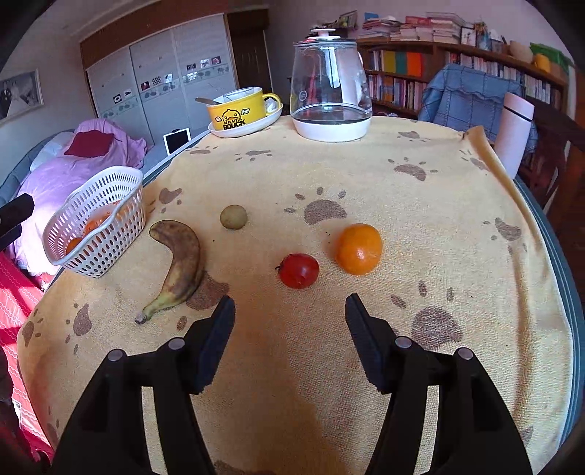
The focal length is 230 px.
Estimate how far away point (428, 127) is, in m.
0.366
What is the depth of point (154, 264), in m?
0.213
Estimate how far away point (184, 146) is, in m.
0.518
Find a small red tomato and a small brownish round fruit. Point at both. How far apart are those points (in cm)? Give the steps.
Small red tomato: at (299, 269), depth ≈ 16.2 cm
Small brownish round fruit: at (234, 216), depth ≈ 22.2 cm
Difference across the image ≈ 7.7 cm
Depth difference = 22.2 - 16.2 = 6.0 cm
Distance = sqrt(difference across the image^2 + depth difference^2) = sqrt(7.7^2 + 6.0^2) = 9.8 cm
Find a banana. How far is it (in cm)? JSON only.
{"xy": [185, 271], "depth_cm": 17.4}
